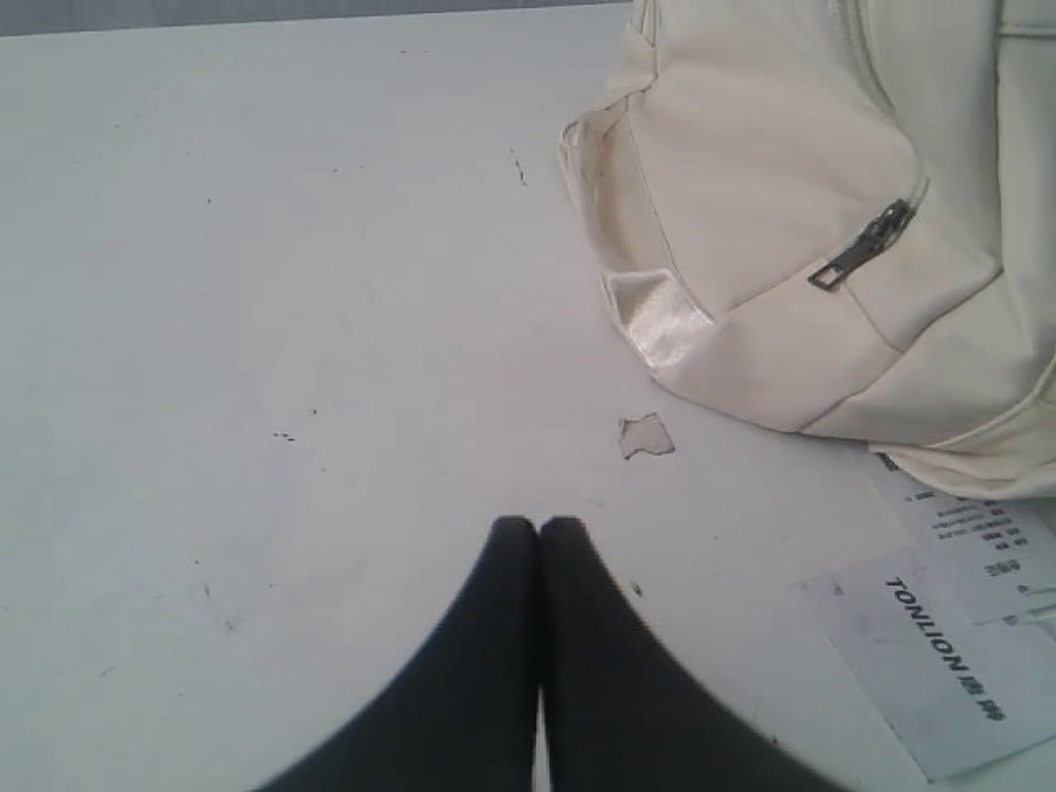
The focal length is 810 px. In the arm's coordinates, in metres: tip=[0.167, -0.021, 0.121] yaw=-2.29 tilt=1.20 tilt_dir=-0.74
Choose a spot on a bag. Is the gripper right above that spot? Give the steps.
Bag: pixel (824, 213)
Where the gripper would land: below the picture
Error right in the picture: about 0.113 m
Error up in the picture: about 0.197 m
Picture right, in the arm's axes = (cos(yaw), sin(yaw)) = (cos(-2.29), sin(-2.29)) = (-0.659, -0.752)
Picture up, in the arm's axes = (-sin(yaw), cos(yaw)) = (0.752, -0.659)
Move = error right * picture right + error up * picture up = 0.113 * (-0.659, -0.752) + 0.197 * (0.752, -0.659) = (0.074, -0.215) m
Target = tip + move = (0.167, -0.021) + (0.074, -0.215) = (0.241, -0.236) m
Distance to move = sqrt(0.074^2 + (-0.215)^2) = 0.227 m
Lined up (within 0.02 m)? 0.227 >= 0.02, so no
